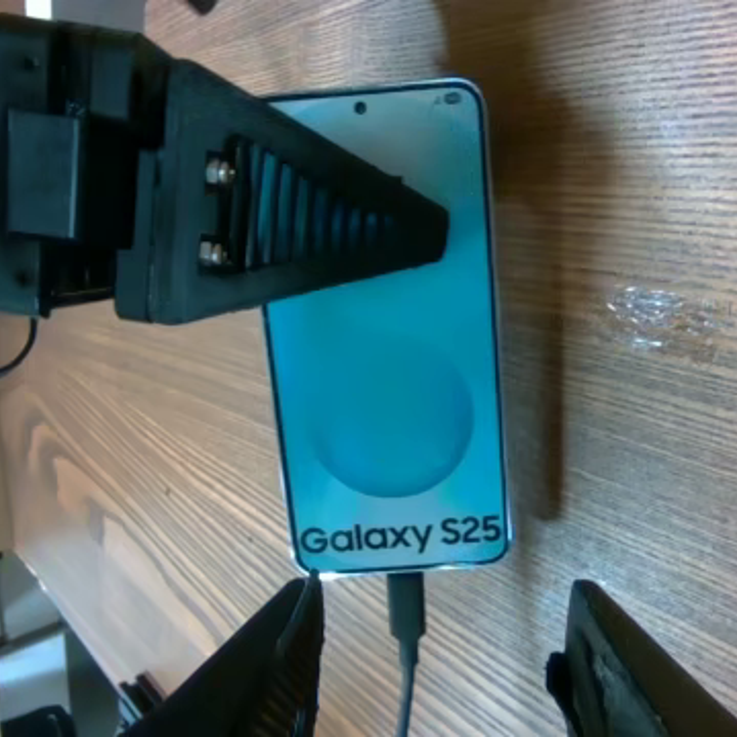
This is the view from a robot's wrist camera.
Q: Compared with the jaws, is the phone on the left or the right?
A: Left
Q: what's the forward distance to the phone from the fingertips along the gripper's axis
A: ~0.106 metres
